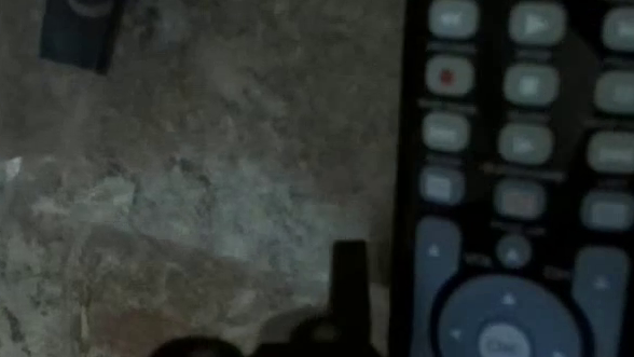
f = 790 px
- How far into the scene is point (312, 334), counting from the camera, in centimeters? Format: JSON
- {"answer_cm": 12.4}
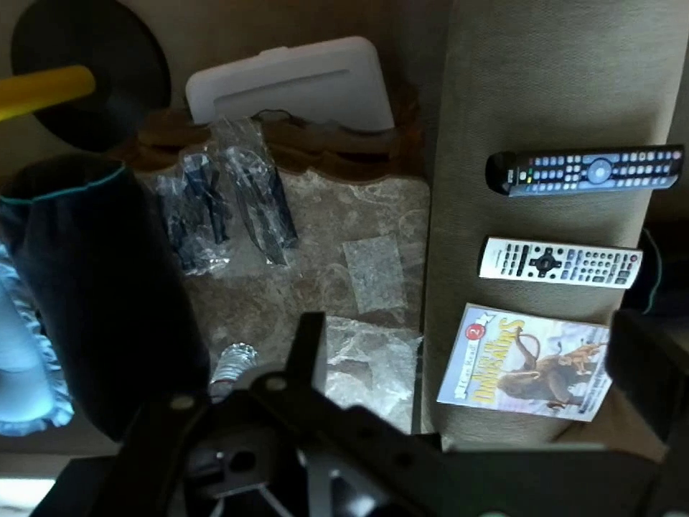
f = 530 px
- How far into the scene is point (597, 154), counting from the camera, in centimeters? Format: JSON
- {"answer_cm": 54.2}
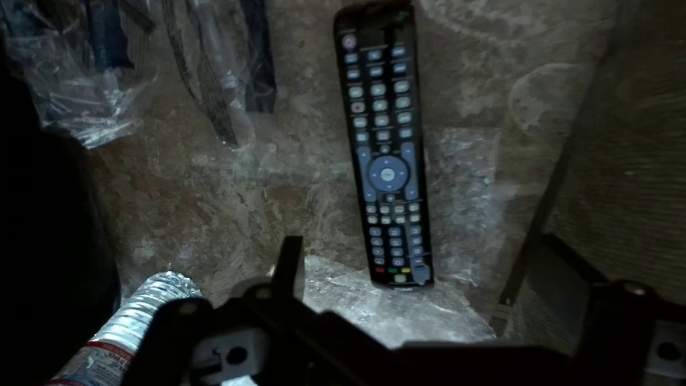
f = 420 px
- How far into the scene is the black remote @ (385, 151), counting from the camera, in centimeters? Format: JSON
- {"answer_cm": 25.6}
